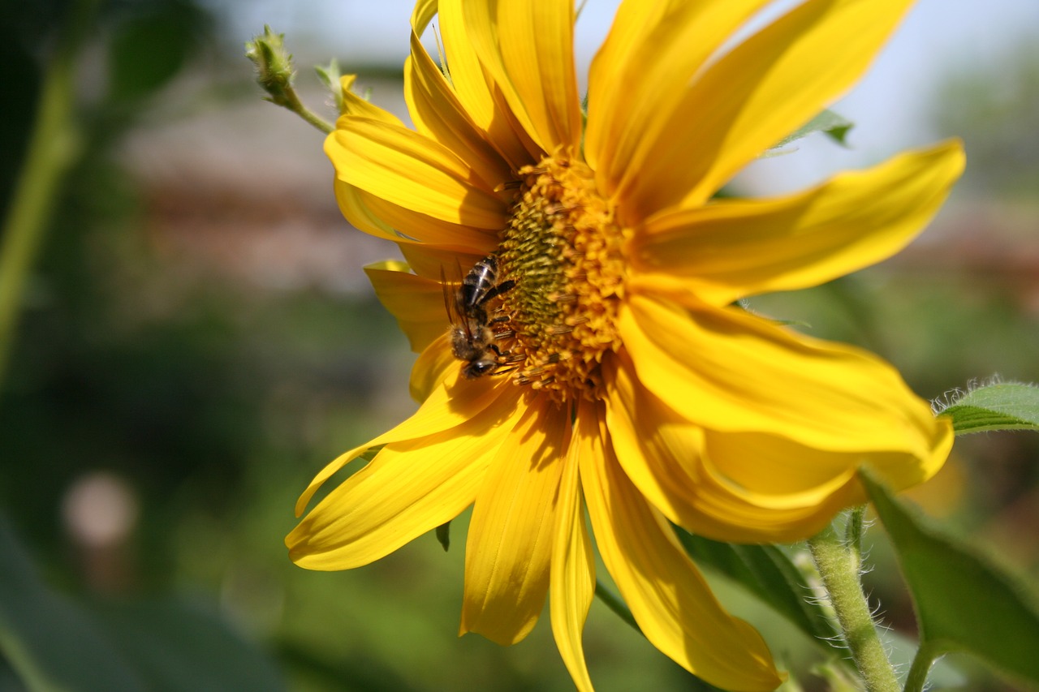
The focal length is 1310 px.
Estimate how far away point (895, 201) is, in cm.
11.2
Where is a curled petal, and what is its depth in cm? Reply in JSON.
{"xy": [797, 229], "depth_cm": 11.6}
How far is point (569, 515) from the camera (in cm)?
13.6
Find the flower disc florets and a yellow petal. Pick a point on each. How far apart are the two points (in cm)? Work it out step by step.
Flower disc florets: at (562, 277), depth ≈ 14.6 cm
Yellow petal: at (774, 382), depth ≈ 11.6 cm
Offset across the image ≈ 2.1 cm
Depth offset = 14.6 − 11.6 = 3.0 cm
Distance = √(offset across the image² + depth offset²) = √(2.1² + 3.0²) = 3.7 cm
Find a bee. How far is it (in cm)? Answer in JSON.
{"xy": [476, 318], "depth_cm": 16.1}
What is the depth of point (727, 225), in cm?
12.0
